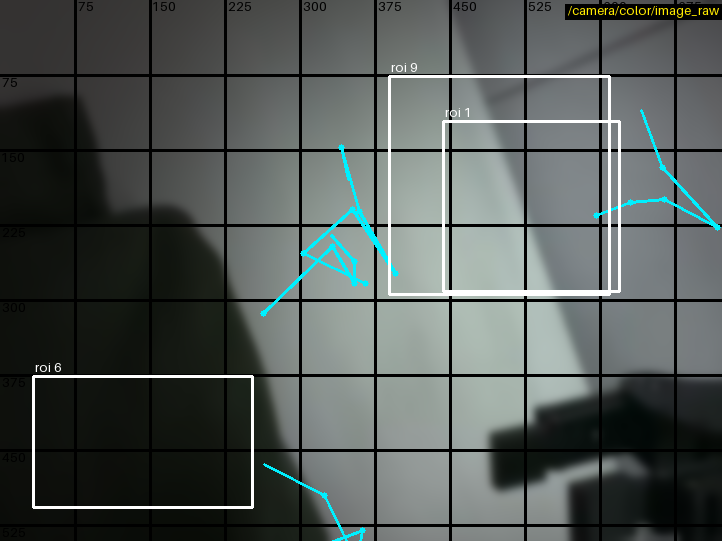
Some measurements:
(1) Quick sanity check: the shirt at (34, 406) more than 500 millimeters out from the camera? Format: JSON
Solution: {"value": false}
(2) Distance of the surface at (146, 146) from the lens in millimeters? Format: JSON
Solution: {"value_mm": 329}
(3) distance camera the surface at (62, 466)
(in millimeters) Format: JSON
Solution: {"value_mm": 244}
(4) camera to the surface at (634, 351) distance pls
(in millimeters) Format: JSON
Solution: {"value_mm": 707}
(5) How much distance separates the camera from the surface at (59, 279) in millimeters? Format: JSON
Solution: {"value_mm": 266}
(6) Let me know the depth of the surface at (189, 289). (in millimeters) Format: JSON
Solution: {"value_mm": 300}
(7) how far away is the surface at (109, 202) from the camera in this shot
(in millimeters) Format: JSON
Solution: {"value_mm": 303}
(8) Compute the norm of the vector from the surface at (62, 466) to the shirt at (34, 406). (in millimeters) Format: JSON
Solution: {"value_mm": 16}
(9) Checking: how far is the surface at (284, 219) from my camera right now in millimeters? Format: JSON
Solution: {"value_mm": 394}
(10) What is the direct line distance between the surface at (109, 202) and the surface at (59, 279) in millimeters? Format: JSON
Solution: {"value_mm": 44}
